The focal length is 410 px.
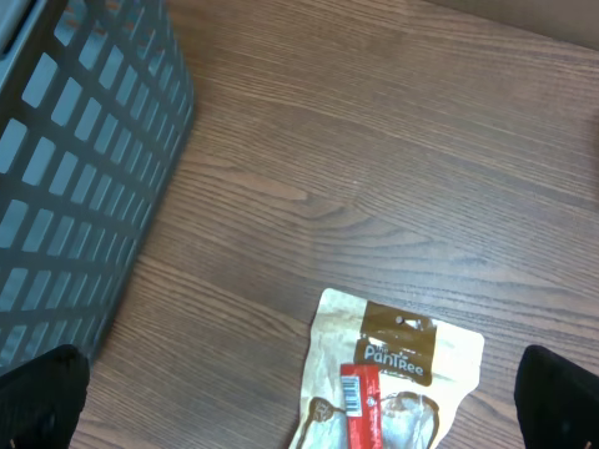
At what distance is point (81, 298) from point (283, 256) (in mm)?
183

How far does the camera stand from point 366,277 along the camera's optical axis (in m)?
0.400

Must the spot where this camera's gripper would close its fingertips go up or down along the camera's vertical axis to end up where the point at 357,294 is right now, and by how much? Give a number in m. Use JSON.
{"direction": "down", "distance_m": 0.035}

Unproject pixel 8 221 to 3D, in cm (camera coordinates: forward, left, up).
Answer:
(20.5, 15.0, 0.2)

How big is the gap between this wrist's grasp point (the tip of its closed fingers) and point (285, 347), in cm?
30.9

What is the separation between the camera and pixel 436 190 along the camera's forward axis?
0.411 meters

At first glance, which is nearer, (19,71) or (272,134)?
(19,71)

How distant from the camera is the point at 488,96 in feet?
1.400

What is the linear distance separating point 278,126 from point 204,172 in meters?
0.094

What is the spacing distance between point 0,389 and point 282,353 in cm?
33.8

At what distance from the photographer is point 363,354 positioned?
0.362 m

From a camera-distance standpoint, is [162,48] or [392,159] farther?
[392,159]

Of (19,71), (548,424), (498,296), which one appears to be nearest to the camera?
(548,424)

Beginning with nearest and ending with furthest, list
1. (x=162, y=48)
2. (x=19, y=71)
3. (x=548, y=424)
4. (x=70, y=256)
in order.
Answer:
(x=548, y=424), (x=19, y=71), (x=70, y=256), (x=162, y=48)

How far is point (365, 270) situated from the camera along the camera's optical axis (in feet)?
1.315

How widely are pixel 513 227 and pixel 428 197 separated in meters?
0.087

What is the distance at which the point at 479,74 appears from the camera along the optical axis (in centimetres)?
43.2

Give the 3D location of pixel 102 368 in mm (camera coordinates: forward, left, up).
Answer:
(399, 196, -144)

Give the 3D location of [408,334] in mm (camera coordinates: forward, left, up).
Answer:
(377, -101, -103)

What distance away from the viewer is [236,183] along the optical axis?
42.5 cm

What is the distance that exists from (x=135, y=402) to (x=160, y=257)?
0.469ft

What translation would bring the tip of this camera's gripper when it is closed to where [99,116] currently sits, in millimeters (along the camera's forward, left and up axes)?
(157, 124, 102)

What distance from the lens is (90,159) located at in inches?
10.22

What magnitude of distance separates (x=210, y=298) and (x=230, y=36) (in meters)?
0.293

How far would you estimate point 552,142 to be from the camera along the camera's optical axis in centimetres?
41.3

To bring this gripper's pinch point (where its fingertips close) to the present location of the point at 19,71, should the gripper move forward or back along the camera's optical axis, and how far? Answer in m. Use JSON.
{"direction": "forward", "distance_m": 0.067}

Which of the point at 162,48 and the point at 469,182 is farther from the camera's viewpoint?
the point at 469,182
